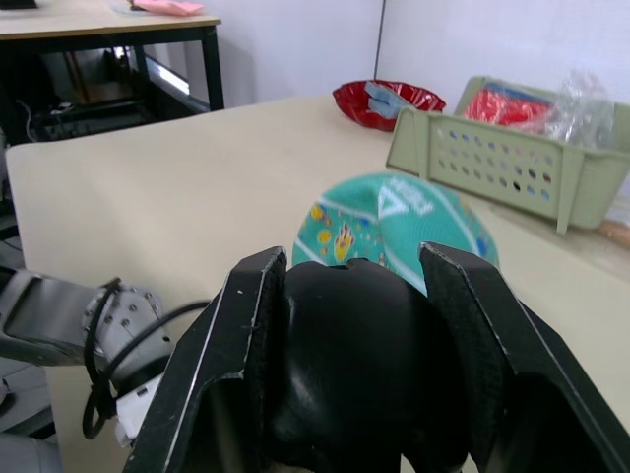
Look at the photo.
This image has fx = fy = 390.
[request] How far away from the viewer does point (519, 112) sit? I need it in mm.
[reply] 614
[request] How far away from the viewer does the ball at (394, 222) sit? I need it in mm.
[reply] 274
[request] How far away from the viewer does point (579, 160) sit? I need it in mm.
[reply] 441
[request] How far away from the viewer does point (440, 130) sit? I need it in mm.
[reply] 540
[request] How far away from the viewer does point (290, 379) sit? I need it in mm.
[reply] 65
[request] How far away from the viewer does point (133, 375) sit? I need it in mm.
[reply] 253
